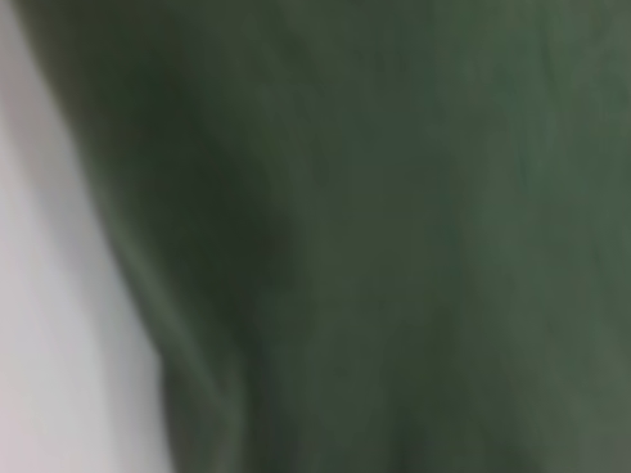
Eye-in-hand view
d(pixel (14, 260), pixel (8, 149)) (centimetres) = 2.0
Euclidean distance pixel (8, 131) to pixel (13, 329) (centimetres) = 3.5
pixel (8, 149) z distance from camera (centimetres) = 14.1
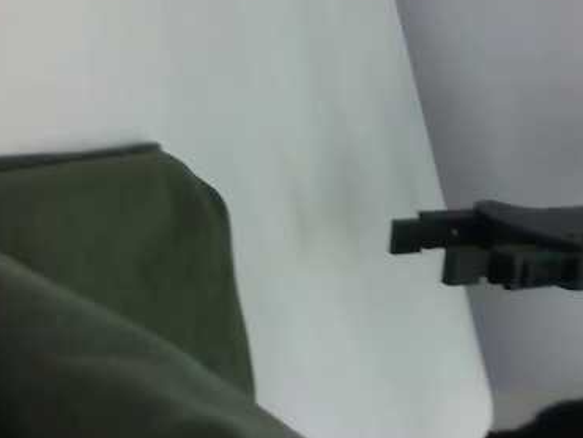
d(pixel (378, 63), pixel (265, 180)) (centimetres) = 25.5
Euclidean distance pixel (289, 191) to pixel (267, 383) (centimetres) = 12.7
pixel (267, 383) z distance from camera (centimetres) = 50.9
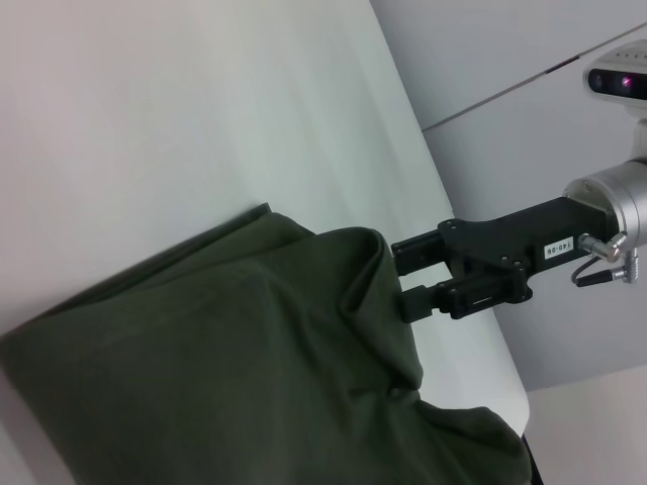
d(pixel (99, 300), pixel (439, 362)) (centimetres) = 38.7
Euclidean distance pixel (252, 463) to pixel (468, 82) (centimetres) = 64.6
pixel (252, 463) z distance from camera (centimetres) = 27.7
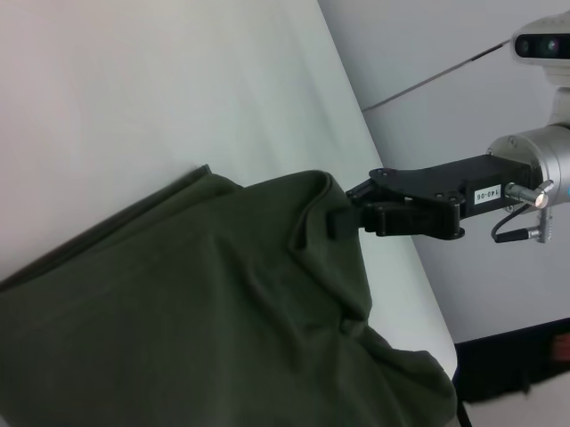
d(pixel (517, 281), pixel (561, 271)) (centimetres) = 5.7
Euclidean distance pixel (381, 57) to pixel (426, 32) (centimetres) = 6.9
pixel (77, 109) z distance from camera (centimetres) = 31.6
